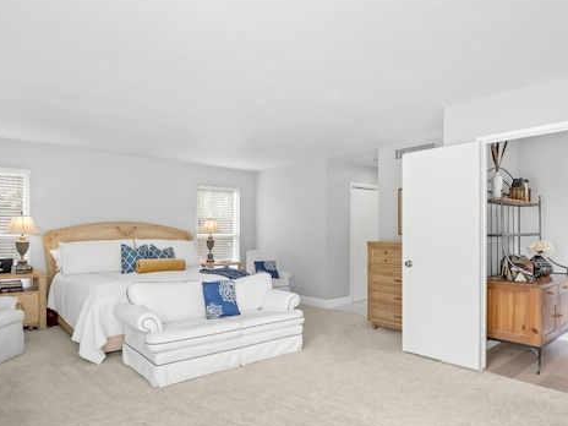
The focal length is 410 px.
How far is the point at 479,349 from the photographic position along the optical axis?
3.46 metres

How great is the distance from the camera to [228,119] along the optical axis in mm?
4527

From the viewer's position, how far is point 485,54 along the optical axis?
9.18 ft

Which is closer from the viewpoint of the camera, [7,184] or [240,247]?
[7,184]

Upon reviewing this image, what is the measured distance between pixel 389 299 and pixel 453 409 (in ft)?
7.08

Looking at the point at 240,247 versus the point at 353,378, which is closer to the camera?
the point at 353,378

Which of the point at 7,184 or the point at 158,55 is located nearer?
the point at 158,55

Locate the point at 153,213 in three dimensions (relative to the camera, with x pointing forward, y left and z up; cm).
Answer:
(684, 208, -3)

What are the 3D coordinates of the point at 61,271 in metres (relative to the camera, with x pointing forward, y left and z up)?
(5.55, 2.86, -0.77)

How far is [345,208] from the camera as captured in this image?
6944mm

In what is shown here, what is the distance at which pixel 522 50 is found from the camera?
2718 millimetres

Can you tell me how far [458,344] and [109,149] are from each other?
529cm

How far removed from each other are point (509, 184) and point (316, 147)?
2.56 m

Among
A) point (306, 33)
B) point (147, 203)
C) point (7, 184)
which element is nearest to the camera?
point (306, 33)

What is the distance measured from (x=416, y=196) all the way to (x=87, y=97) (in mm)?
3164

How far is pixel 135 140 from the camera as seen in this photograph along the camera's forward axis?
5574 mm

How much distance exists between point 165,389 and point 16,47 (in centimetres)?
259

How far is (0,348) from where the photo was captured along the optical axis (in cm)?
394

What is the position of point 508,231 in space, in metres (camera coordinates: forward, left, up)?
(4.73, -2.68, -0.23)

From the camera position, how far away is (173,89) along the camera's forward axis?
365 cm

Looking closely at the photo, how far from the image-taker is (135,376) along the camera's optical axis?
3.54 m

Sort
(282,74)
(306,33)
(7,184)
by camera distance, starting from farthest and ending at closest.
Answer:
1. (7,184)
2. (282,74)
3. (306,33)

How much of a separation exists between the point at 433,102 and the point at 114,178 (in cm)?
479
